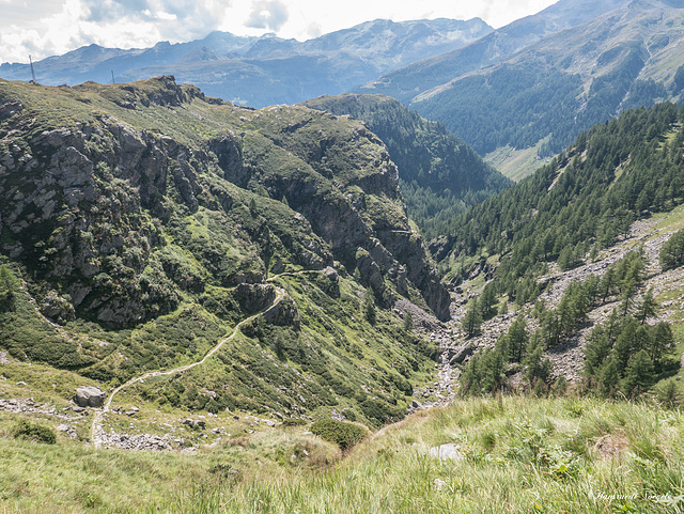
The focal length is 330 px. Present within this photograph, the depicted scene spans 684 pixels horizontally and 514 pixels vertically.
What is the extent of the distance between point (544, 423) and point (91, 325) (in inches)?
2566

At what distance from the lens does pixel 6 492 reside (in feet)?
34.5

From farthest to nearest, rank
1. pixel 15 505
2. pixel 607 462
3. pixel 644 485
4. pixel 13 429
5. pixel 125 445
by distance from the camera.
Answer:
pixel 125 445, pixel 13 429, pixel 15 505, pixel 607 462, pixel 644 485

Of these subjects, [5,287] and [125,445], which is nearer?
[125,445]

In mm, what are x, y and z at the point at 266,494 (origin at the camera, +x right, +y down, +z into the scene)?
(-1184, 3727, 5219)

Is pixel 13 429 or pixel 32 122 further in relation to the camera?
pixel 32 122

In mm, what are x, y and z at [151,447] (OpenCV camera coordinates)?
(-19092, 19039, 33250)

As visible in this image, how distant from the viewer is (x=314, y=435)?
2214 centimetres

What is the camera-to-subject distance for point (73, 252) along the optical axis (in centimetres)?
5841

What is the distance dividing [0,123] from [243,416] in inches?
3173

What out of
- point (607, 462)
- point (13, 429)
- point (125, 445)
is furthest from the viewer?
point (125, 445)

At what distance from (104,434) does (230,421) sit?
16.1 metres

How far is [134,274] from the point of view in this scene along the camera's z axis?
65.1 m

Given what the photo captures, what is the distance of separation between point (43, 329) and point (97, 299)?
10.8m

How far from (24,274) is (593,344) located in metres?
102

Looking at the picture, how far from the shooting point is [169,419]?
40.5 m

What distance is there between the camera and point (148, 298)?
64.9m

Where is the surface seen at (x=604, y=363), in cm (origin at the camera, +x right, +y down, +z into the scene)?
(4598, 1873, 5822)

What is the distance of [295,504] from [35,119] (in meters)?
101

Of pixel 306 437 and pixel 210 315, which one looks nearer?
pixel 306 437

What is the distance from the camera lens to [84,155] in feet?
236

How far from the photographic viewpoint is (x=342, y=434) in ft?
71.8

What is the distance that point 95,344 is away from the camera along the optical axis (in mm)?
50031
